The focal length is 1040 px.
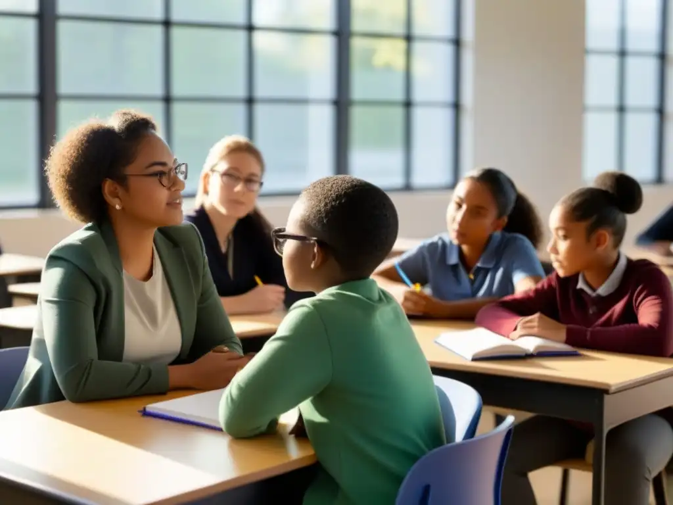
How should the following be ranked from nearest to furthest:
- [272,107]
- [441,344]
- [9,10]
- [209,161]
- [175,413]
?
[175,413]
[441,344]
[209,161]
[9,10]
[272,107]

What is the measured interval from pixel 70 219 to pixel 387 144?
556cm

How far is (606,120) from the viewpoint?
9258mm

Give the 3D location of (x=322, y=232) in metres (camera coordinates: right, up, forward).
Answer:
(-0.02, 0.03, 1.82)

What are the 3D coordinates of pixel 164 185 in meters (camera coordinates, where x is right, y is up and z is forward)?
(-0.39, 0.15, 2.36)

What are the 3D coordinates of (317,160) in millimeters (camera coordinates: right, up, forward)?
(-134, 663, 7477)

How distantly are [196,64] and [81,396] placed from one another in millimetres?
4815

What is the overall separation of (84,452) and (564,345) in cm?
145

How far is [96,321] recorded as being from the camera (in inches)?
88.1

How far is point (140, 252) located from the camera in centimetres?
239

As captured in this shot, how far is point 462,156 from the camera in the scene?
8.19m

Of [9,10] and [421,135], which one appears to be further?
[421,135]

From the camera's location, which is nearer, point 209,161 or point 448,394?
point 448,394

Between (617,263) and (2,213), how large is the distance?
13.1ft

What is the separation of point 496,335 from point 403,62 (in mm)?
5261

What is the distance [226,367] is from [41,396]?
402 mm

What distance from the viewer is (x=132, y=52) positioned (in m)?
6.41

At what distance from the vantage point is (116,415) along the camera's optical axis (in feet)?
6.64

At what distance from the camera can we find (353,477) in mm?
1740

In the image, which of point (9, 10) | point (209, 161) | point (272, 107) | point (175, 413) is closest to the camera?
point (175, 413)

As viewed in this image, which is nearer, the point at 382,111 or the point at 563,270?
the point at 563,270

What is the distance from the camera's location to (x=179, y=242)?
2.50 m

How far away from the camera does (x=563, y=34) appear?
8.17 m
